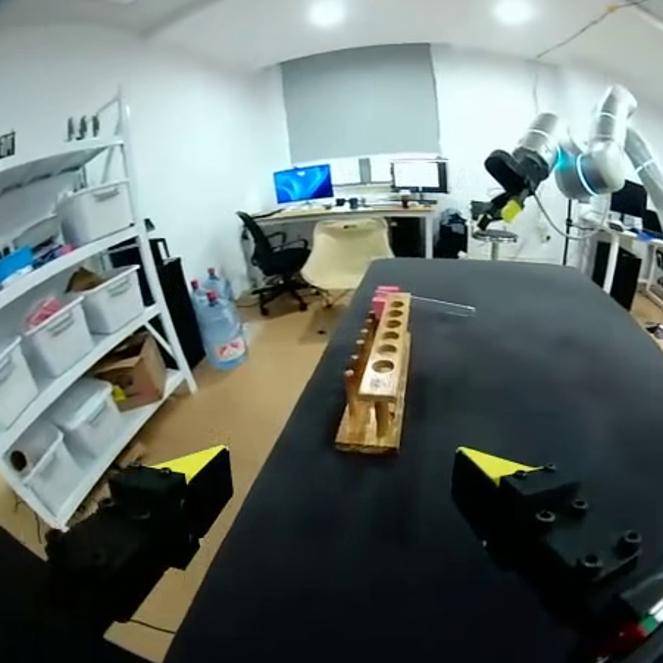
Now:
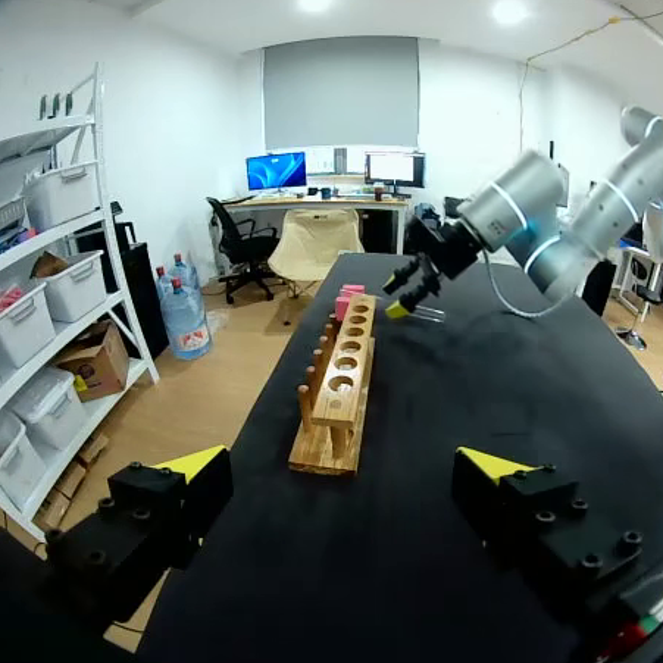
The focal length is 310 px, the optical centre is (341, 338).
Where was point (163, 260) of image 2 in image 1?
[197, 274]
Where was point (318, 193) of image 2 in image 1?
[345, 203]
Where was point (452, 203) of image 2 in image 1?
[478, 206]
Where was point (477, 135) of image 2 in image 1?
[496, 138]
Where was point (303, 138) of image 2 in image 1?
[327, 151]
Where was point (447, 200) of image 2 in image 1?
[473, 204]
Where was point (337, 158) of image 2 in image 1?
[362, 168]
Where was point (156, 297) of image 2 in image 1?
[192, 310]
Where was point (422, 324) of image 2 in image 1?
[455, 320]
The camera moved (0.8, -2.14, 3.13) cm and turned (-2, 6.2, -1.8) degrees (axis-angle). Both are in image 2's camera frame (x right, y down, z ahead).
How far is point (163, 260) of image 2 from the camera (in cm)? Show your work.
In image 1: (197, 274)
Lens distortion: too large to triangulate
Depth by eye ≈ 212.9 cm
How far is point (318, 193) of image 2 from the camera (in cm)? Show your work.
In image 1: (345, 203)
Lens distortion: too large to triangulate
Depth by eye ≈ 253.3 cm
